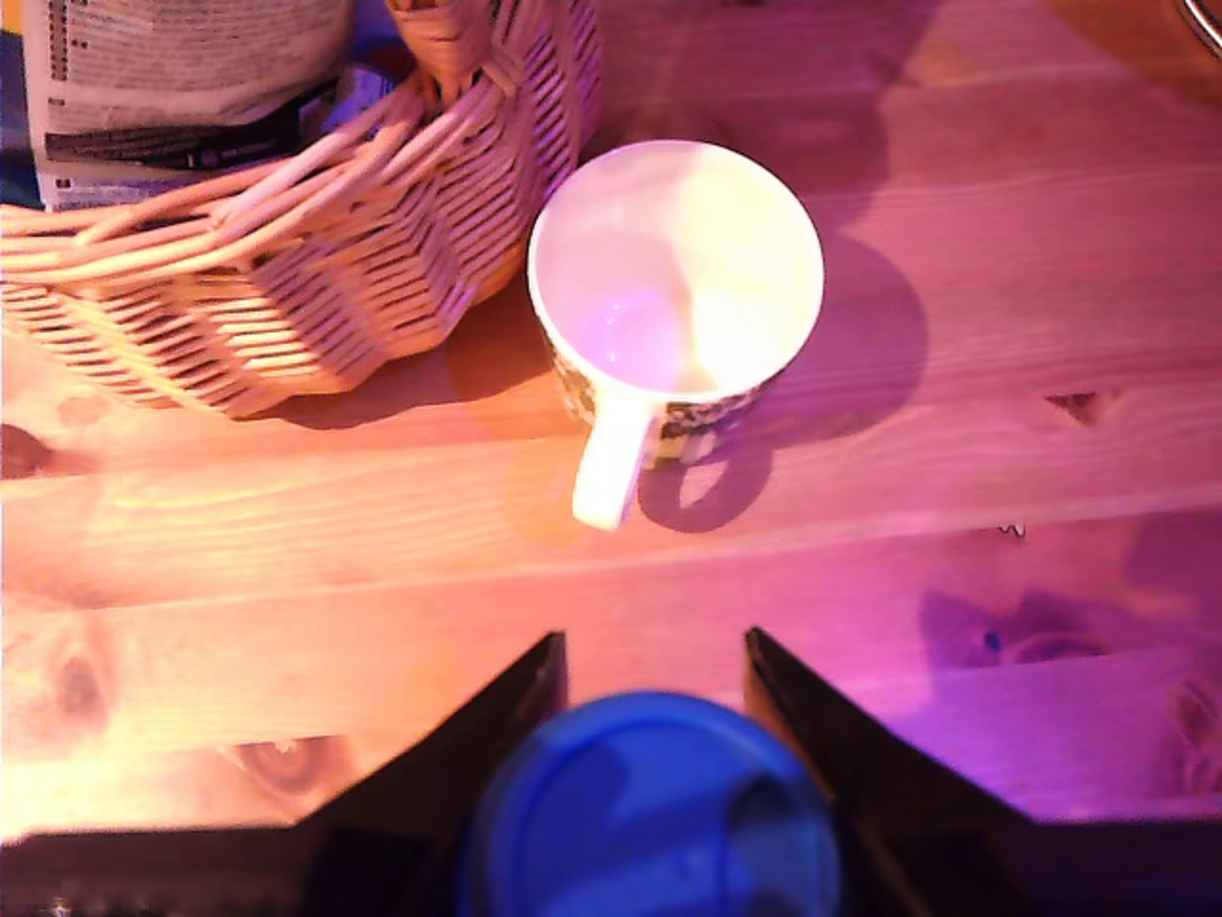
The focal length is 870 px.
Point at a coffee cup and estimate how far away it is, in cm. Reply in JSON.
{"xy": [674, 289], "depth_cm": 31.2}
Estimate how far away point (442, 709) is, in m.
0.275
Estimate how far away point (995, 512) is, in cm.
30.2
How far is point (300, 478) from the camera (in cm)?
29.7
